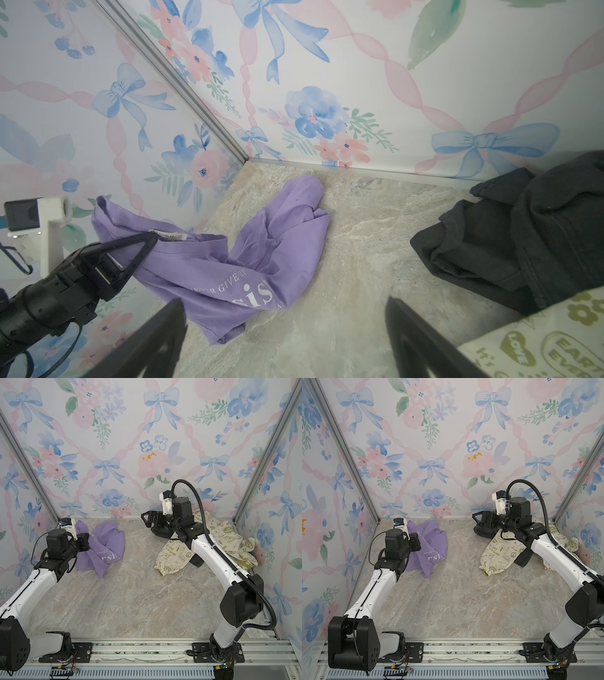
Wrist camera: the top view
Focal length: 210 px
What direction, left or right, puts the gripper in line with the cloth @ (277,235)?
left

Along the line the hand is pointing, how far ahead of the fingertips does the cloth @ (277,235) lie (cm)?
about 33.8 cm

